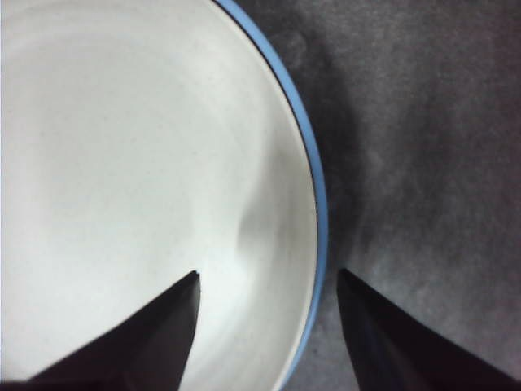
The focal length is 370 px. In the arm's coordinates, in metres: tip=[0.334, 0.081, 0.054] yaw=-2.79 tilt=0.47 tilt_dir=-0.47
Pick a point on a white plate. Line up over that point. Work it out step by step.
White plate: pixel (155, 156)
Where the gripper would land: (281, 273)
Offset right in the image ≈ -0.058 m
Offset up in the image ≈ 0.044 m
Image right, in the arm's axes = (cos(yaw), sin(yaw)) = (cos(-2.79), sin(-2.79)) = (-0.939, -0.344)
Image up, in the arm's axes = (-sin(yaw), cos(yaw)) = (0.344, -0.939)
Move = offset right · image right + offset up · image up = -0.058 · (-0.939, -0.344) + 0.044 · (0.344, -0.939) = (0.070, -0.021) m
Target = tip + move = (0.334, 0.081) + (0.070, -0.021) = (0.404, 0.060) m
Length of the move = √(0.070² + (-0.021)²) = 0.073 m
Lined up before the move (within 0.02 m)? 0.073 ≥ 0.02, so no
